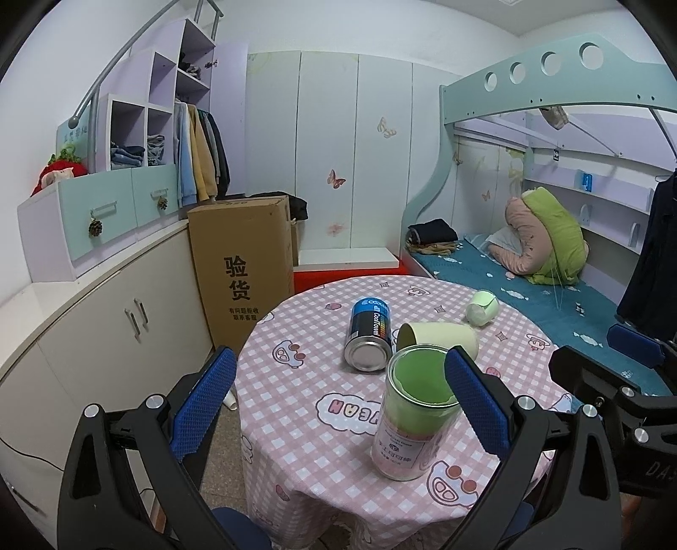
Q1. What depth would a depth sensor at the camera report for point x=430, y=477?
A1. 0.20 m

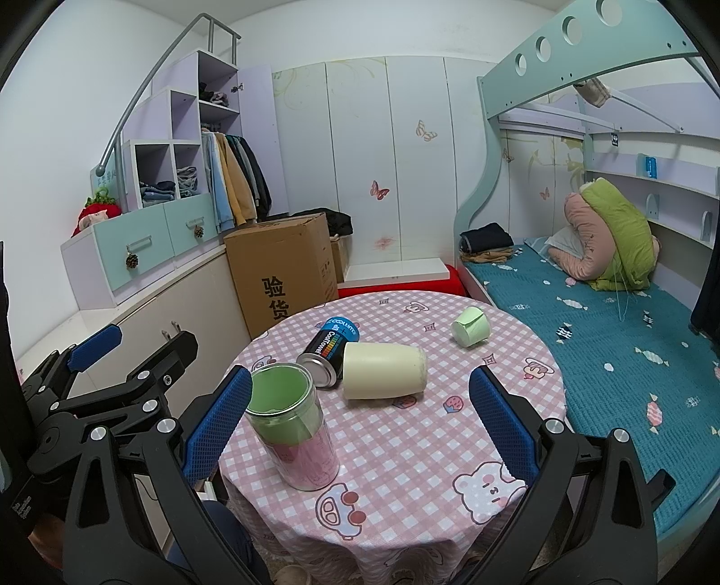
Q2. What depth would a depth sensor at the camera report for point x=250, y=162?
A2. 1.50 m

